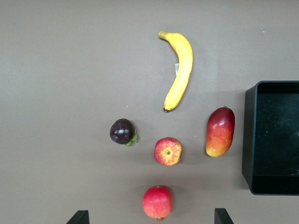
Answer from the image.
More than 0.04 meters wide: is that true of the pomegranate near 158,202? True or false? true
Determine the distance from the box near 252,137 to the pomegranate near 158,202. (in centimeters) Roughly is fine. 26 centimeters
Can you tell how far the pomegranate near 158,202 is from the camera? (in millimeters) 505 millimeters
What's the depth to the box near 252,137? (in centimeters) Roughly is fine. 42 centimeters
